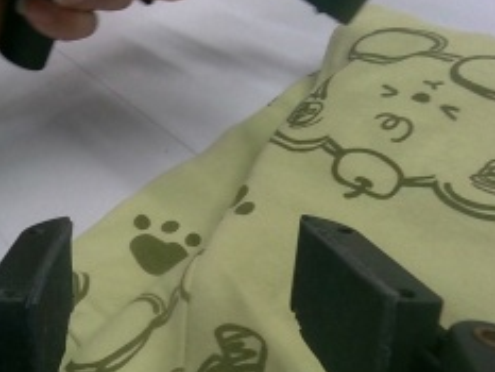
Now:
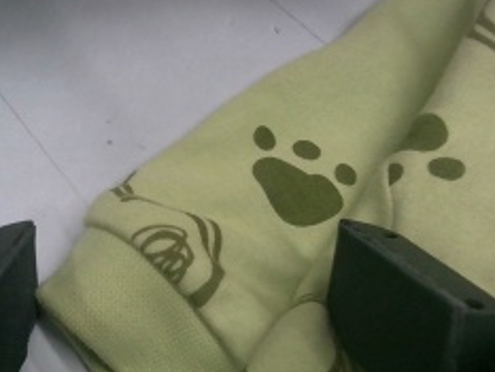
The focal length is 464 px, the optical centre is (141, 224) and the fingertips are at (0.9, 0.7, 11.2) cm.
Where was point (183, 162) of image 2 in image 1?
[86, 243]
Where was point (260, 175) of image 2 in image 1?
[134, 246]
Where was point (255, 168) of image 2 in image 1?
[132, 242]
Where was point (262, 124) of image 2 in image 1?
[141, 213]
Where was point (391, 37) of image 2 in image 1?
[236, 146]
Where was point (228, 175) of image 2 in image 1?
[112, 247]
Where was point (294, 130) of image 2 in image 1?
[163, 215]
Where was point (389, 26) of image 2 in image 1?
[235, 140]
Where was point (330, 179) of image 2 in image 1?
[181, 244]
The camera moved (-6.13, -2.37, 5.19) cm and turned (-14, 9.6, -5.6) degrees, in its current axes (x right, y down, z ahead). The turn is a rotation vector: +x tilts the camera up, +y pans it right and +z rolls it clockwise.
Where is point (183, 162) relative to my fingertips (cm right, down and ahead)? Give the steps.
Same point in image 1: (86, 243)
Lens distortion: small
With the camera's turn undone = (86, 243) rotated by (14, -9.6, 5.6) degrees = (6, 117)
Disparity in x = 6 - 183 = -177 px
Pixels from centre = 6 - 141 = -135 px
Depth = (focal length * move right - pixels from centre * move ahead) / disparity = (464 * (-6.13) - (-135) * 5.19) / (-177) = (-2844.32 - (-700.65)) / (-177) = -2143.67 / (-177) = 12.1 cm
Right of the camera = (x - centre x) * depth / focal length = (183 - 141) * 12.1 / 464 = 1.1 cm
Down from the camera = (y - centre y) * depth / focal length = (162 - 224) * 12.1 / 464 = -1.6 cm
From the fingertips = (right, down, depth) - fingertips = (1.1, -1.6, 12.1) - (0.9, 0.7, 11.2) = (0.2, -2.3, 0.9) cm
Would closing now pinch that exact spot? no
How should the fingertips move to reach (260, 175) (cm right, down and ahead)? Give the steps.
Same point in image 1: (134, 246)
Lens distortion: small
With the camera's turn undone = (134, 246) rotated by (14, -9.6, 5.6) degrees = (58, 126)
Disparity in x = 58 - 260 = -202 px
Pixels from centre = 58 - 141 = -83 px
Depth = (focal length * move right - pixels from centre * move ahead) / disparity = (464 * (-6.13) - (-83) * 5.19) / (-202) = (-2844.32 - (-430.77)) / (-202) = -2413.55 / (-202) = 11.9 cm
Right of the camera = (x - centre x) * depth / focal length = (260 - 141) * 11.9 / 464 = 3.1 cm
Down from the camera = (y - centre y) * depth / focal length = (175 - 224) * 11.9 / 464 = -1.3 cm
From the fingertips = (right, down, depth) - fingertips = (3.1, -1.3, 11.9) - (0.9, 0.7, 11.2) = (2.2, -2.0, 0.7) cm
Would closing now pinch that exact spot? maybe
